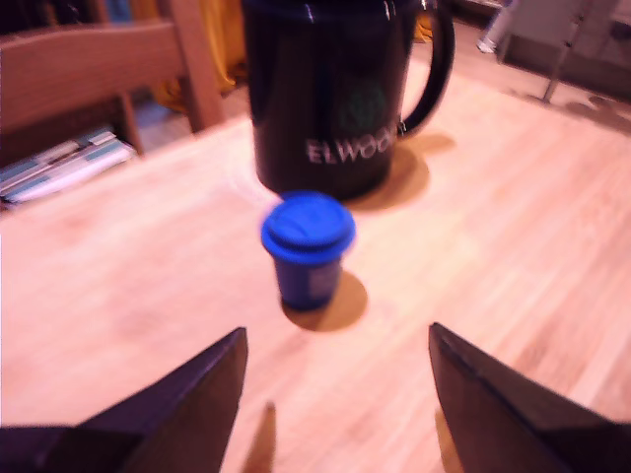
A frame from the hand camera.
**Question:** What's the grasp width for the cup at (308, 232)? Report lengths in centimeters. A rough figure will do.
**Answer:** Probably around 3 cm.

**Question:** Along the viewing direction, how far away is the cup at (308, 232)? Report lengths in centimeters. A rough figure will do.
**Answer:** The camera is 16 cm from the cup at (308, 232).

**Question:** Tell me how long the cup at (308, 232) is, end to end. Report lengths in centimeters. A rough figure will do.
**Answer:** close to 5 cm

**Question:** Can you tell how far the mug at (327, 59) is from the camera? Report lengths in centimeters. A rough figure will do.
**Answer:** 19 cm from the camera.

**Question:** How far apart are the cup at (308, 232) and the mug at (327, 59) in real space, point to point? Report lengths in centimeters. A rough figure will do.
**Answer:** Looks like 8 cm.

